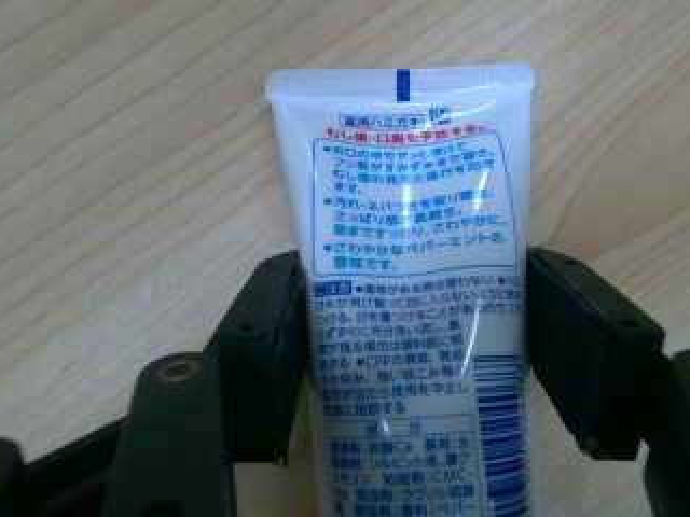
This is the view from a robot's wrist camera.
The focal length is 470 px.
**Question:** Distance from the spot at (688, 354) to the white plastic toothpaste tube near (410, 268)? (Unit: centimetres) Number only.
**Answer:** 4

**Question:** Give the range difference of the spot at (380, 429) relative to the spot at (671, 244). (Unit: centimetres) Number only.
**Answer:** -3

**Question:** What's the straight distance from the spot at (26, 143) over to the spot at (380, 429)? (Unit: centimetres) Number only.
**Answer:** 11

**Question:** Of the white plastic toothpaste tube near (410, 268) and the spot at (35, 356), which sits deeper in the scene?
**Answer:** spot at (35, 356)

